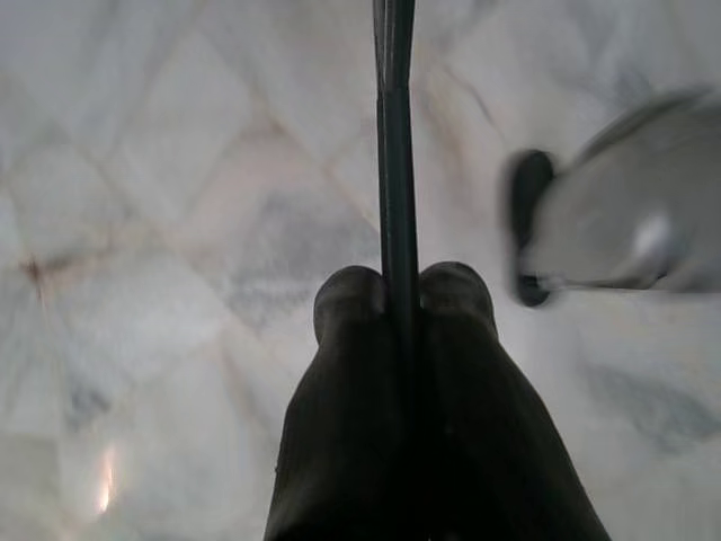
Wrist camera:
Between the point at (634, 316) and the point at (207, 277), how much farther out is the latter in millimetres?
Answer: 92
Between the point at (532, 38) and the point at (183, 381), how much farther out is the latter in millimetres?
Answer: 177
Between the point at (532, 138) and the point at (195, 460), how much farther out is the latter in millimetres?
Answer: 176
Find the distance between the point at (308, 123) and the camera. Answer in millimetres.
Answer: 576
